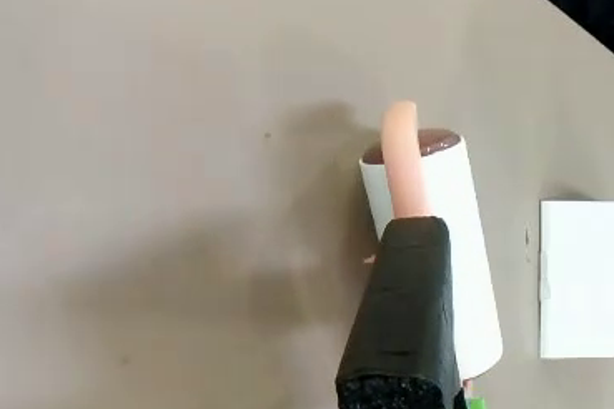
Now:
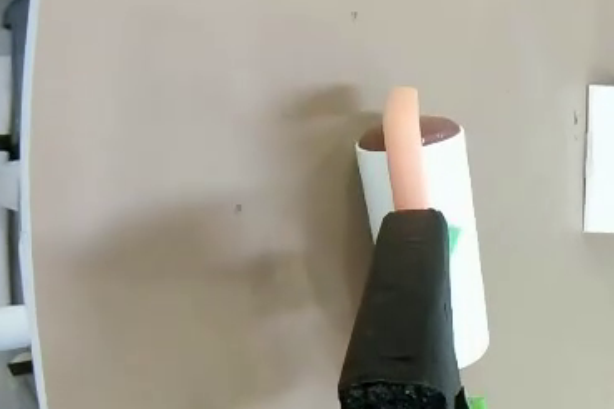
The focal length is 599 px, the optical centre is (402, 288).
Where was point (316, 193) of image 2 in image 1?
[226, 339]
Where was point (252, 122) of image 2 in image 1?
[148, 262]
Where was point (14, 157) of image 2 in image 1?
out of view
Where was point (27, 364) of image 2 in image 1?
out of view
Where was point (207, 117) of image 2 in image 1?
[96, 257]
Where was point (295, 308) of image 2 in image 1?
out of view
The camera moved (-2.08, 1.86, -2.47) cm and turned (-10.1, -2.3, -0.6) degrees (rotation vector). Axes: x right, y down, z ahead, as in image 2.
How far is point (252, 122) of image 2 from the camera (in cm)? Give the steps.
Match in image 1: (148, 262)
Lens distortion: too large to triangulate
Depth by eye ≈ 21.0 cm
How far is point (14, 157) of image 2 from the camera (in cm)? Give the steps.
Match in image 1: out of view, so can't triangulate
Depth by eye ≈ 81.8 cm
